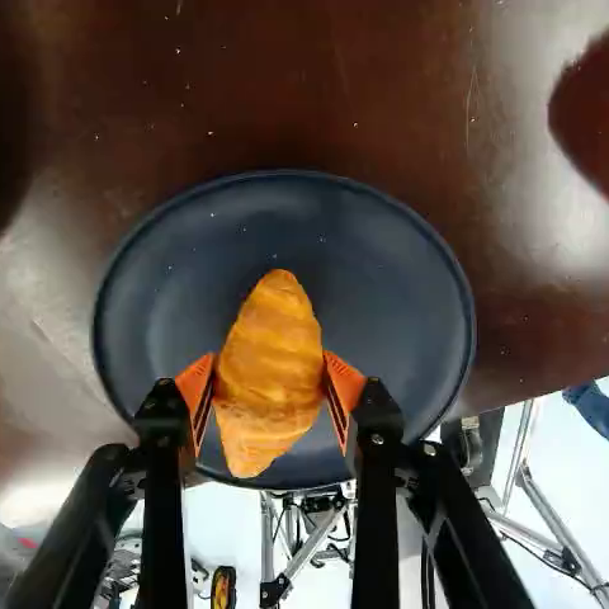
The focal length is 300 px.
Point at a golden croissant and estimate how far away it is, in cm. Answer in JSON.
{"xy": [272, 355], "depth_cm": 16.1}
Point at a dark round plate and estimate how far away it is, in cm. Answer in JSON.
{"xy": [385, 282], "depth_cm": 18.2}
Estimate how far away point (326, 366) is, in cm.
17.3
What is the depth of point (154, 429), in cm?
12.0
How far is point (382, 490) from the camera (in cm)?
10.5
